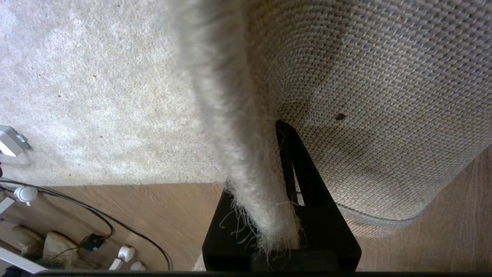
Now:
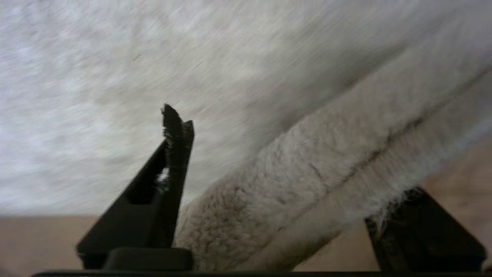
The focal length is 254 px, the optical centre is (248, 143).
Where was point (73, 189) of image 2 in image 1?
[179, 149]
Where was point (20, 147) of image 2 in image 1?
[130, 113]
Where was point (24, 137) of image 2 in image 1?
[132, 102]
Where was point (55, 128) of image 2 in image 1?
[155, 89]
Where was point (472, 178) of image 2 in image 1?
out of view
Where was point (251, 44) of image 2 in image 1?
out of view
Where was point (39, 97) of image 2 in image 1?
[137, 58]
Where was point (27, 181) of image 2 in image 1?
[140, 144]
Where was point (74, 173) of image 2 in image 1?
[178, 133]
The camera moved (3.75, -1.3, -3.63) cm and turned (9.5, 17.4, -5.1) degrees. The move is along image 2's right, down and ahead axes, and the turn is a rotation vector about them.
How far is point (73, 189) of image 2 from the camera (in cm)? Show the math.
In image 1: (179, 149)
Lens distortion: small
Without the rotation = (179, 149) rotated by (-9.5, -17.4, 5.1) degrees = (81, 185)
Disparity in x = 81 - 73 = 8 px, too small to triangulate
Depth by eye: about 35.6 cm
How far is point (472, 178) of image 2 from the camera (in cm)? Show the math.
In image 1: out of view, so can't triangulate
Depth by eye: about 29.7 cm
